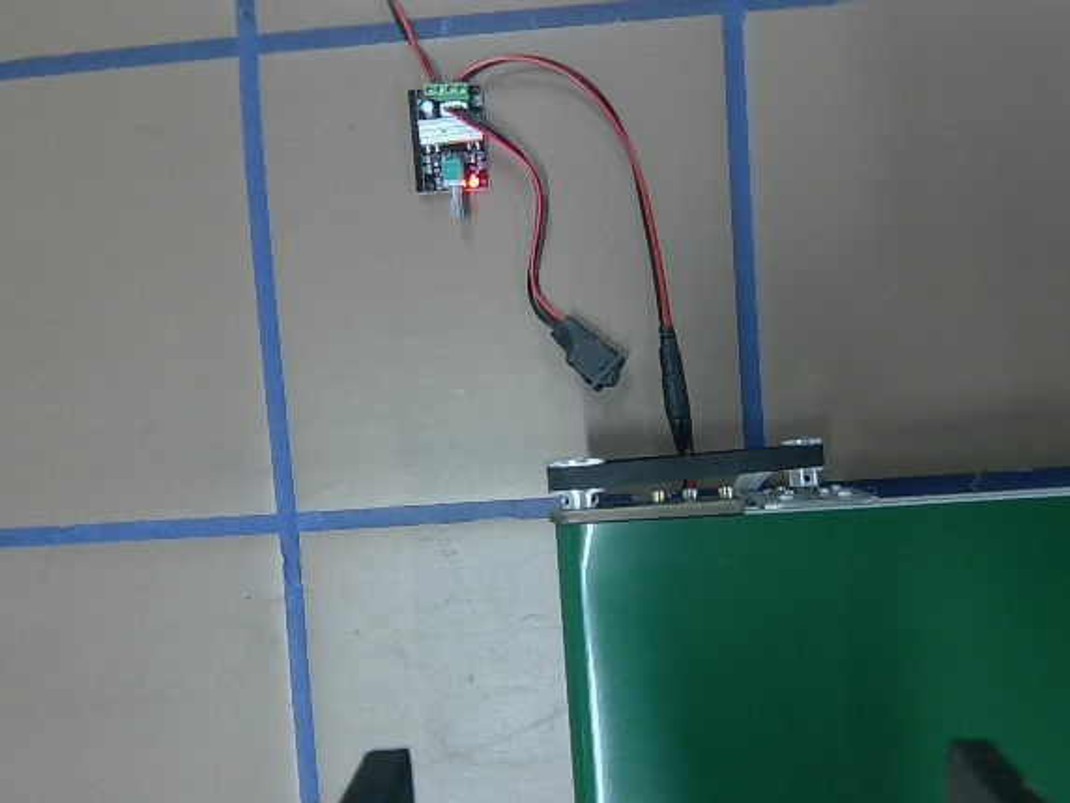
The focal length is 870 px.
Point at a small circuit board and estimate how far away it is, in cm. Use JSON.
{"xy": [451, 160], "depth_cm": 41.7}
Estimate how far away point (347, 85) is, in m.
0.428
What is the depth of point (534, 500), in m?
0.433
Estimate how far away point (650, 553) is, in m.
0.360
